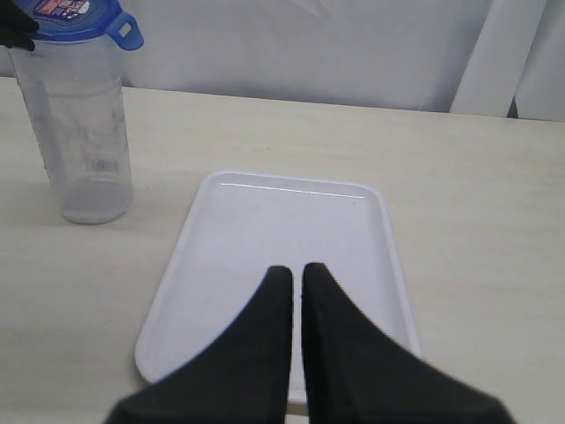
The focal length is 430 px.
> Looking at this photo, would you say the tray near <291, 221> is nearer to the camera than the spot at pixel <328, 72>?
yes
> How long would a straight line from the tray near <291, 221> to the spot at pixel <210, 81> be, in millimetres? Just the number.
352
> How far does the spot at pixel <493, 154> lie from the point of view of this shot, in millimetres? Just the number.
612
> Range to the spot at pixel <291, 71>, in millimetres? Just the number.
693
